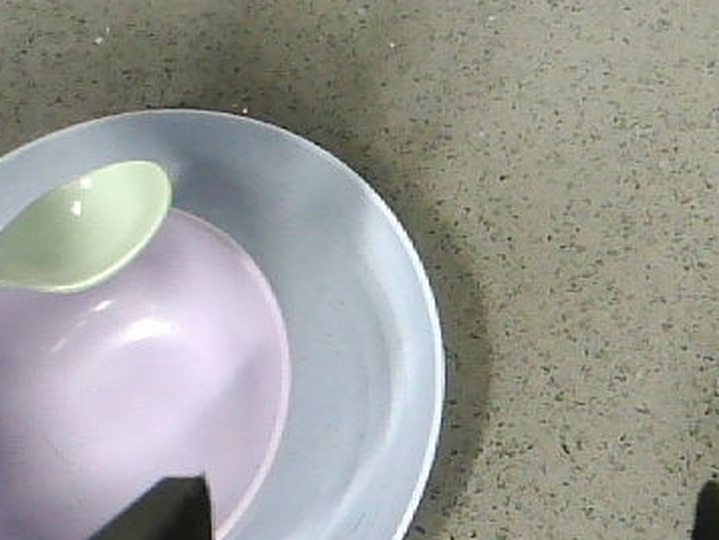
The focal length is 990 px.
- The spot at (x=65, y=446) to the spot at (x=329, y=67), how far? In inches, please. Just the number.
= 7.4
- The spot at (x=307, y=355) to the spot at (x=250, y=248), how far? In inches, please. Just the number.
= 2.0
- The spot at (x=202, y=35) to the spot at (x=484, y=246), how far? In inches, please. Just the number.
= 6.7
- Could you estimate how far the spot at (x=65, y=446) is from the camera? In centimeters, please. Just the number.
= 36.6
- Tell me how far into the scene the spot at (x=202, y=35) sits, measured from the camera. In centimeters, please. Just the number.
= 45.6
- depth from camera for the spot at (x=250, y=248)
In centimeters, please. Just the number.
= 38.8
